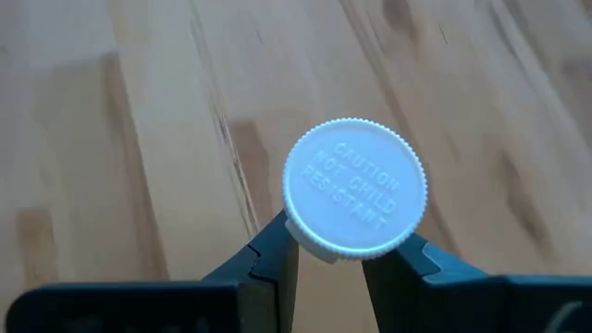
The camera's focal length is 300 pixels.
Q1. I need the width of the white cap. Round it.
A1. 3cm

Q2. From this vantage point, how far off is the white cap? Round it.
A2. 6cm

